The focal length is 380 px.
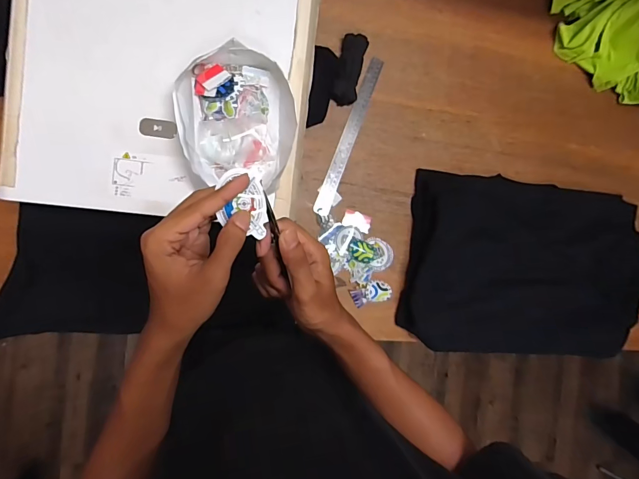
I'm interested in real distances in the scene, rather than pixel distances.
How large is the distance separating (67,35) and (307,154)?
1.352 ft

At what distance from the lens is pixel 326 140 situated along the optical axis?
2.422ft

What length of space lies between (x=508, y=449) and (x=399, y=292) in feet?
1.284

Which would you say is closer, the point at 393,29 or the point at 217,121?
the point at 217,121

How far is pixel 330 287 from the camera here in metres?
0.371

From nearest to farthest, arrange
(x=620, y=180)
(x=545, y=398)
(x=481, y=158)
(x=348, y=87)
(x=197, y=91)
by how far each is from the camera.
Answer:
(x=197, y=91), (x=348, y=87), (x=481, y=158), (x=620, y=180), (x=545, y=398)

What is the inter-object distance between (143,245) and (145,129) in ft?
0.926

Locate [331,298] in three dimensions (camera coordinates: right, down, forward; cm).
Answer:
(1.1, 5.7, 37.1)

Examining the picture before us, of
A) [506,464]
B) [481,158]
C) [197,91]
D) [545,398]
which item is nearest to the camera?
[506,464]

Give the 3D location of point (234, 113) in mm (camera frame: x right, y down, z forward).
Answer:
(-120, -177, 522)

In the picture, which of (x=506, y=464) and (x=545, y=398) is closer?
(x=506, y=464)

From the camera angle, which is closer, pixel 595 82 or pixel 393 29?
pixel 393 29

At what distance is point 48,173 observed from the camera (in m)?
0.488

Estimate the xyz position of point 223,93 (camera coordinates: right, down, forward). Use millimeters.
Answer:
(-133, -200, 509)

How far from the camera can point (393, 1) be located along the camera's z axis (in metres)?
0.759

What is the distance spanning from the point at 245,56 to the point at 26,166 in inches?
12.98

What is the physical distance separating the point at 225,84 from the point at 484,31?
1.932 feet

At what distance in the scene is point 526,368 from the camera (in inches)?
69.62

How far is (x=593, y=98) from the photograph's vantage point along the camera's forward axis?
0.847 meters

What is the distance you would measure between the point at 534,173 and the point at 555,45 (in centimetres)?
26.9

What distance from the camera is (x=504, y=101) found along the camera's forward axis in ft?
2.648

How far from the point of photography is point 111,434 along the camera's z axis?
0.330m

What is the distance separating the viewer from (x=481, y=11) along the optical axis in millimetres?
807
